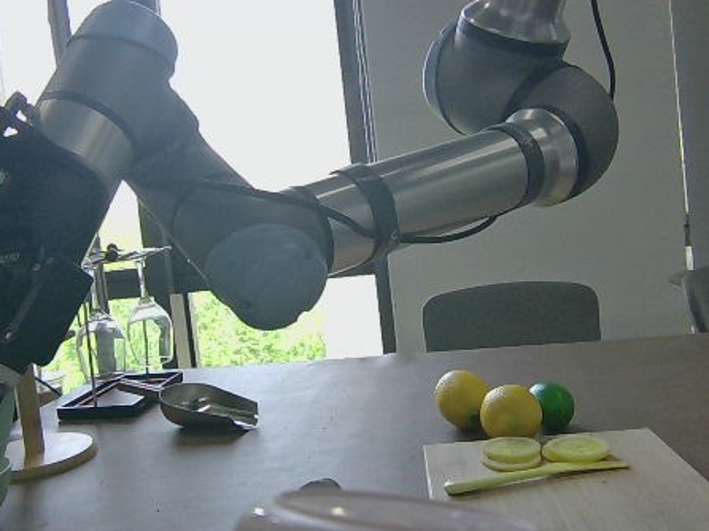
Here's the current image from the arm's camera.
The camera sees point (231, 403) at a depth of 1047 mm.
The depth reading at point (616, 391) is 1001 mm.
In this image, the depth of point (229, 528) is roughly 686 mm.
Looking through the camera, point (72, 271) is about 448 mm away.
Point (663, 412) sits 900 mm from the camera.
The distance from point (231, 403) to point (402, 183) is 576 mm.
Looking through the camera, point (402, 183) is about 580 mm away.
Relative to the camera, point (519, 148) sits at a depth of 623 mm.
